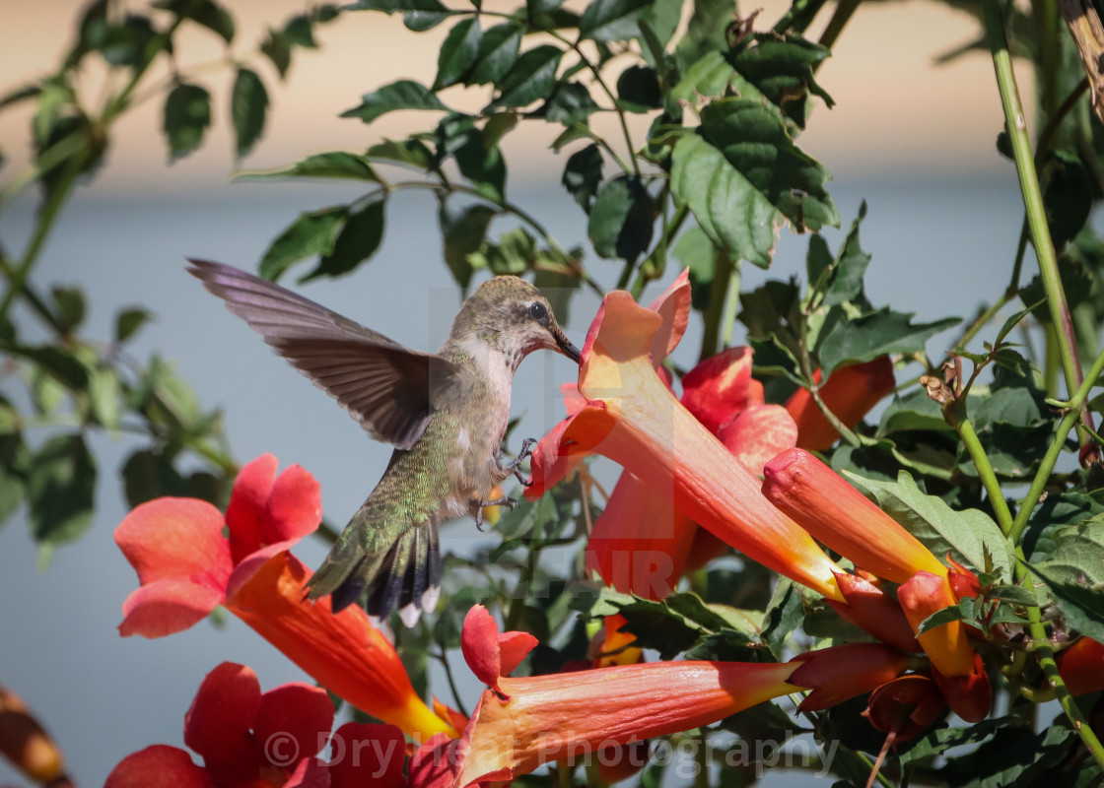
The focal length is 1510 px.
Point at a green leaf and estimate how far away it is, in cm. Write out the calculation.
Location: (748, 180)
Edges: (702, 111), (797, 229)
Apparent size = sqrt((797 - 702)^2 + (229 - 111)^2) = 151 px
Actual size: about 3.2 cm
Depth = focal length * actual size / apparent size = 1510 * 3.2 / 151 = 32.0 cm
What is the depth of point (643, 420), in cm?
30.7
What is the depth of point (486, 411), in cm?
32.9
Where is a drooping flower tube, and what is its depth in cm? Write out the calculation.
Location: (636, 702)
Edges: (467, 725), (908, 662)
Apparent size = sqrt((908 - 467)^2 + (725 - 662)^2) = 445 px
Actual size: about 8.7 cm
Depth = focal length * actual size / apparent size = 1510 * 8.7 / 445 = 29.5 cm
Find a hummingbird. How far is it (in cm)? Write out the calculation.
Location: (410, 419)
Edges: (393, 342), (433, 607)
Apparent size = sqrt((433 - 393)^2 + (607 - 342)^2) = 268 px
Actual size: about 5.9 cm
Depth = focal length * actual size / apparent size = 1510 * 5.9 / 268 = 33.2 cm
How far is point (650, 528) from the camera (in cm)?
32.4
